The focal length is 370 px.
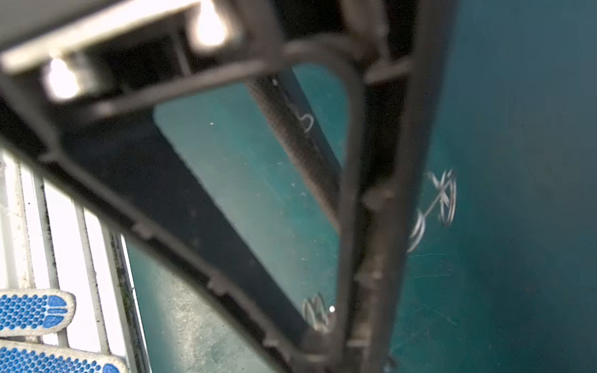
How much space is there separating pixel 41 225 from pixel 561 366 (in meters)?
0.421

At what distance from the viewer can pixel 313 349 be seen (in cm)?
8.9

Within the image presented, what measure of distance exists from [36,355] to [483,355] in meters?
0.329

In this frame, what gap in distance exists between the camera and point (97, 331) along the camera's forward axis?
306 millimetres

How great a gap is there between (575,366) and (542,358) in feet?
0.074

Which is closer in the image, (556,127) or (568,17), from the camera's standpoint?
(556,127)

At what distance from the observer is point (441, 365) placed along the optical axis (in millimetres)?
274

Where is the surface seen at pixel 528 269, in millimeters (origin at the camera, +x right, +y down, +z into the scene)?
(180, 59, 282)

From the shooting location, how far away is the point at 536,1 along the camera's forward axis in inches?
13.13

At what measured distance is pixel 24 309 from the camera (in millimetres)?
306

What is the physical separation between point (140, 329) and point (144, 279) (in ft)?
0.116

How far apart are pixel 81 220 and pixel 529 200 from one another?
0.376m

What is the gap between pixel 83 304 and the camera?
31.3 centimetres

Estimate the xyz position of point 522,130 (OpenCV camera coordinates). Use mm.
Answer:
(196, -46, 306)

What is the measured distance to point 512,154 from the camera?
0.303 meters

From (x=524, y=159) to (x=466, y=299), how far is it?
0.121m

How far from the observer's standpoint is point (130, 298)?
12.43 inches

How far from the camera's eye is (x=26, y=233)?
12.99 inches

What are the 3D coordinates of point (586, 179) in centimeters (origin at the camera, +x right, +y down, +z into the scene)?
(24.1, -0.6, 29.2)
